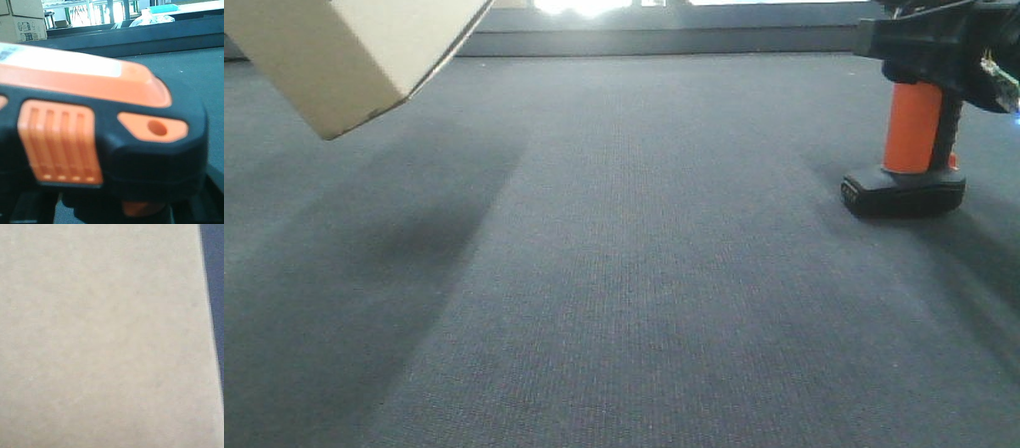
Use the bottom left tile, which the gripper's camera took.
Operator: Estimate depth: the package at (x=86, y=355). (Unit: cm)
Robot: approx. 8.0 centimetres
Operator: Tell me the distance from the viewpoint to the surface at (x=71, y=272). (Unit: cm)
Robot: approx. 8.2 centimetres
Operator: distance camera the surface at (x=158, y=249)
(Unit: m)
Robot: approx. 0.083 metres
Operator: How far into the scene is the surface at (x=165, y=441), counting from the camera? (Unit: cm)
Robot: approx. 7.9 centimetres
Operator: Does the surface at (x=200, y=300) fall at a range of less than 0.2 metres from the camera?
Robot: yep
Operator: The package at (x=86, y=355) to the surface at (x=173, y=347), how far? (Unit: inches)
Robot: approx. 0.7 inches
